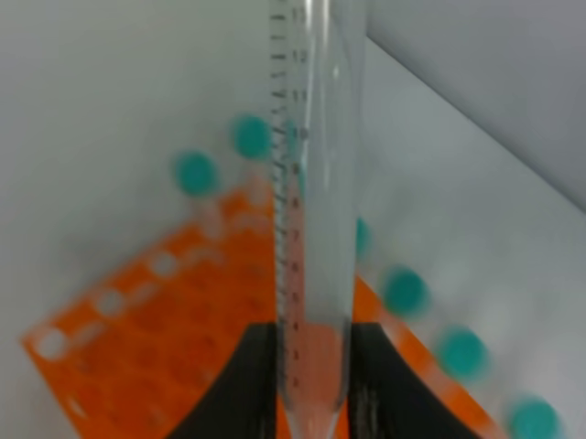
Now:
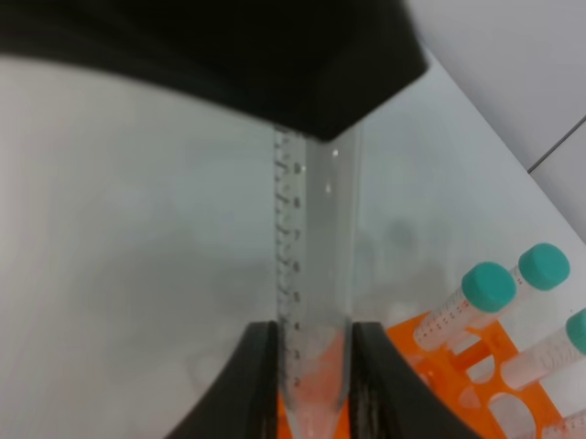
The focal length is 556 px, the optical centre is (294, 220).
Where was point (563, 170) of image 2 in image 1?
[393, 22]
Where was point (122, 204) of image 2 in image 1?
out of view
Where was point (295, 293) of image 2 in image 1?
moved
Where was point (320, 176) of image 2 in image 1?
moved
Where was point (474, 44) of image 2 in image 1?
out of view
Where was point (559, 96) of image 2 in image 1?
out of view
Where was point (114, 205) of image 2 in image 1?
out of view
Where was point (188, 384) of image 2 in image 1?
[45, 325]
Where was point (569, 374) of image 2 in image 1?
[415, 215]
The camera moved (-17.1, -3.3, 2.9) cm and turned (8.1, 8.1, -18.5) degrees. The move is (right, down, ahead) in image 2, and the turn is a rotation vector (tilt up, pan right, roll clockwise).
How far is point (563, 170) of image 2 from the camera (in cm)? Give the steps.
Same point in image 1: (393, 22)
Lens distortion: small
Corrected for the turn = (393, 22) rotated by (-8.1, -8.1, 18.5) degrees = (355, 135)
Disparity in x = 355 − 563 = -208 px
Pixels from centre = 355 − 294 = 61 px
Depth = (focal length × move right − pixels from centre × move ahead) ÷ disparity = (556 × (-17.1) − 61 × 2.9) ÷ (-208) = (-9507.6 − 176.9) ÷ (-208) = -9684.5 ÷ (-208) = 46.6 cm
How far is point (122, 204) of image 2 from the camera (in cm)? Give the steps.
Same point in image 1: out of view, so can't triangulate
Depth ≈ 33.2 cm
